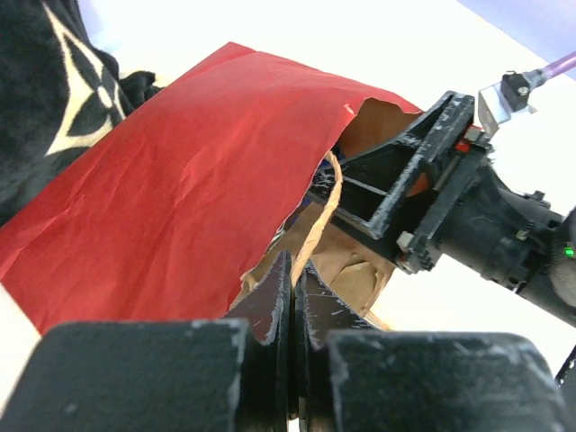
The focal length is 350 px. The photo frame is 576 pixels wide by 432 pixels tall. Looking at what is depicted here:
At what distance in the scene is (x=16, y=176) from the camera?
1.070 feet

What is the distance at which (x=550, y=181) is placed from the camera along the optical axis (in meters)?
0.48

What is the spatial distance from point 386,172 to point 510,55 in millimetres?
492

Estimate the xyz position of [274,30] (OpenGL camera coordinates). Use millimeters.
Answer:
(-29, 289, -541)

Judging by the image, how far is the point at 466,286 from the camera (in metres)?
0.42

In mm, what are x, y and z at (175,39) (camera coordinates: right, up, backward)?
(-175, 267, -523)

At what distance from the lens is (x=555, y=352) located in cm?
39.6

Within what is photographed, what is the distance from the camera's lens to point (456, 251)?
0.755ft

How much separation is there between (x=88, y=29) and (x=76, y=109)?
0.751 ft

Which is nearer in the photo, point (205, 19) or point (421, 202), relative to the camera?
point (421, 202)

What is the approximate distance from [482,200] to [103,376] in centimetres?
23.3

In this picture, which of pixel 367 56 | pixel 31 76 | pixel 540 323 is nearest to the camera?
pixel 31 76

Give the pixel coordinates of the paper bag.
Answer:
[180, 198]

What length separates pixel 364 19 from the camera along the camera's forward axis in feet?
1.84

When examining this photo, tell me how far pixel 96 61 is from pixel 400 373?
43.4cm

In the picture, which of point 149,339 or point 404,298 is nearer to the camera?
point 149,339

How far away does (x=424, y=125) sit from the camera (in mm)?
217

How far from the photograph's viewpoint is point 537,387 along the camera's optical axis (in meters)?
0.03
